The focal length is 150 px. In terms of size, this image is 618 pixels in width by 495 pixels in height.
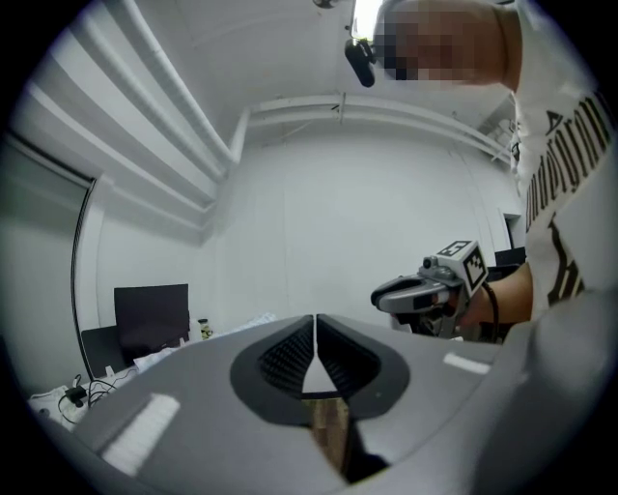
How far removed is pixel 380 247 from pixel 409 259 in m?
0.307

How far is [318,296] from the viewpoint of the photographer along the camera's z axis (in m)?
1.150

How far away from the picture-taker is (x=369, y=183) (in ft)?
4.230

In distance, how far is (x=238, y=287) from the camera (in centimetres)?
117.5

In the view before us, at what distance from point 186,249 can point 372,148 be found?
2.052 meters

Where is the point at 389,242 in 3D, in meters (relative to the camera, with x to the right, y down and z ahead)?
(0.697, -0.040, 1.196)

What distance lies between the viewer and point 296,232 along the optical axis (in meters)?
1.238

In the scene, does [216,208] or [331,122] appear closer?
[216,208]

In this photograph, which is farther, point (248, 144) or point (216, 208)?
point (248, 144)

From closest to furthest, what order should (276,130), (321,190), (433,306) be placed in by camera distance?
1. (433,306)
2. (321,190)
3. (276,130)

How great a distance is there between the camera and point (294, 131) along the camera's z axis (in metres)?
1.400

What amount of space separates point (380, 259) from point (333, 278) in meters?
0.442

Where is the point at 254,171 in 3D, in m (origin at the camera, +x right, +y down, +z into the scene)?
(-0.579, -0.775, 1.353)

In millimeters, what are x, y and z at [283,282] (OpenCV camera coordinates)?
(-225, 299, 1176)

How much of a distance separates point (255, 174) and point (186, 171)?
0.655 metres

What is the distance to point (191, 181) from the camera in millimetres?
899

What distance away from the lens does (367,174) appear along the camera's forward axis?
4.282ft

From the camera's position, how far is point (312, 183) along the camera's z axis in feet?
4.287

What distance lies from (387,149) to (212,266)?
2.173 metres

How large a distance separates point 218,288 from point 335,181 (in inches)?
57.86

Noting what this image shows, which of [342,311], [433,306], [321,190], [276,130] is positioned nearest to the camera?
[433,306]

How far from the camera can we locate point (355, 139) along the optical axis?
1.384 meters
